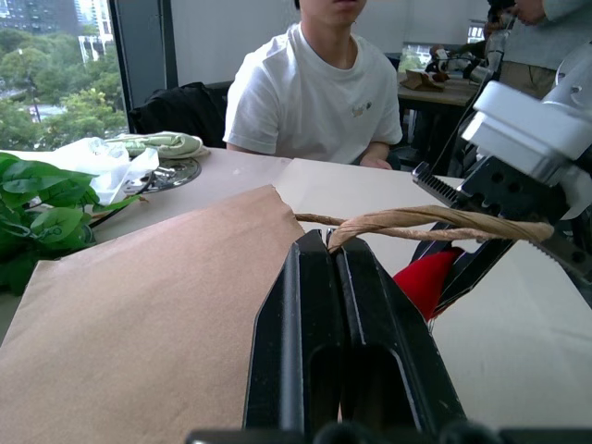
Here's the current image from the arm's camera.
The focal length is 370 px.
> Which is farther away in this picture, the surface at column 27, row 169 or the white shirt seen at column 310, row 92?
the white shirt seen at column 310, row 92
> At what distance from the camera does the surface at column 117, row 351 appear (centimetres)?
13.5 centimetres
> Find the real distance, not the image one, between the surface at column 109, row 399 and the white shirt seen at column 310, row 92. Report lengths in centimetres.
82.9 centimetres
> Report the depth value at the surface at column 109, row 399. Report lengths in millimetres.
123 millimetres
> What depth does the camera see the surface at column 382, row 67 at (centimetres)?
89.9 centimetres
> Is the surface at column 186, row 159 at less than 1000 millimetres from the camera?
yes
